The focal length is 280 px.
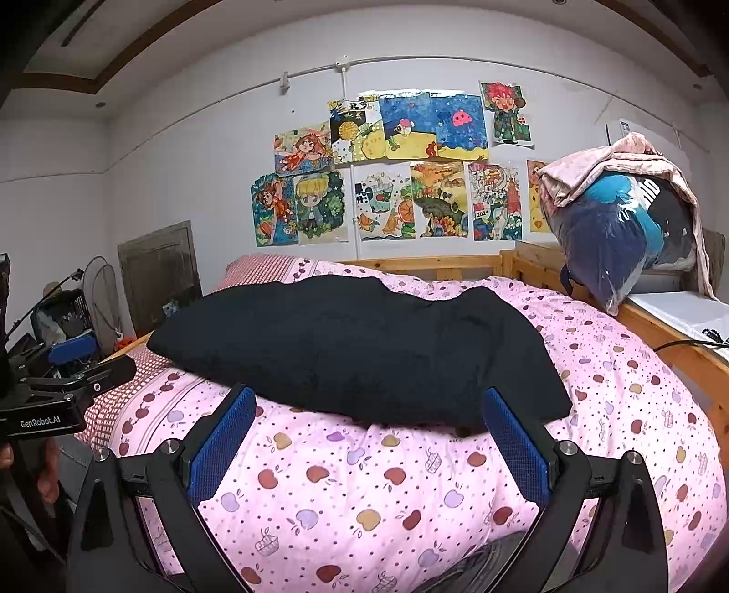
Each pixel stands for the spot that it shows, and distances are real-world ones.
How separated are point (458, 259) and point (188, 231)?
1.569 meters

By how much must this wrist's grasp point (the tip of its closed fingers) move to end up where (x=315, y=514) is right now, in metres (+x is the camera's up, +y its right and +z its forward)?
(-0.126, -0.042, 0.049)

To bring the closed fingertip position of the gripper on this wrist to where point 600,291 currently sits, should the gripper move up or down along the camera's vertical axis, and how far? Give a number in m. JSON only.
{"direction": "up", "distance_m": 0.076}

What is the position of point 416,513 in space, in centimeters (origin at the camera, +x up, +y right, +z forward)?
(-16.9, 4.1, 18.6)

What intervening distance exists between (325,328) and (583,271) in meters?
0.587

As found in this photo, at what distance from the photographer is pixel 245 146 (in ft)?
4.046

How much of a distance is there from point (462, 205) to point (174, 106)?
1.954 metres

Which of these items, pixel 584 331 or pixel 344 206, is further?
pixel 344 206

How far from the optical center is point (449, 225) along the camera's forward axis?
1228mm

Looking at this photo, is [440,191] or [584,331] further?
[440,191]

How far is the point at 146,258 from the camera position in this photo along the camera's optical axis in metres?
1.577

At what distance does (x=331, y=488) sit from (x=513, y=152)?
1445 mm

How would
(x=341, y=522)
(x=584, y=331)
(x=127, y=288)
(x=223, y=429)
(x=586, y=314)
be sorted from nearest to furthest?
(x=223, y=429) → (x=341, y=522) → (x=584, y=331) → (x=586, y=314) → (x=127, y=288)

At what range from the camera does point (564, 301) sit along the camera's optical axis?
0.506 meters

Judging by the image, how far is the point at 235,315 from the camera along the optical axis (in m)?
0.340

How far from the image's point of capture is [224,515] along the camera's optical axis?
0.529 feet

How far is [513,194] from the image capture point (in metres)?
1.129

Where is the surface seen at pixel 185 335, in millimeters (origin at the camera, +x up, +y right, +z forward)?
(-34, -237, 311)

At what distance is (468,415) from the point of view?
0.242m

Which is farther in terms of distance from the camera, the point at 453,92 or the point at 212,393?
the point at 453,92

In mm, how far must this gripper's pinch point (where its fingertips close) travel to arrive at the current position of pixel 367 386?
139

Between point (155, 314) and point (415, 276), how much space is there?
1.927 metres

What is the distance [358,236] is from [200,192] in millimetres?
1011

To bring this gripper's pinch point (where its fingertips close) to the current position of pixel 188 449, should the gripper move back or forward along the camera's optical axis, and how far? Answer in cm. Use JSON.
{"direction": "back", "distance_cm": 6.6}

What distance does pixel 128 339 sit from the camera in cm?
181.0

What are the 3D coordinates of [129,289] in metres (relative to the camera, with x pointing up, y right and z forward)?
(0.163, -1.965, 1.709)

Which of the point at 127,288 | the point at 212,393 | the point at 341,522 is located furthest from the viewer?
the point at 127,288
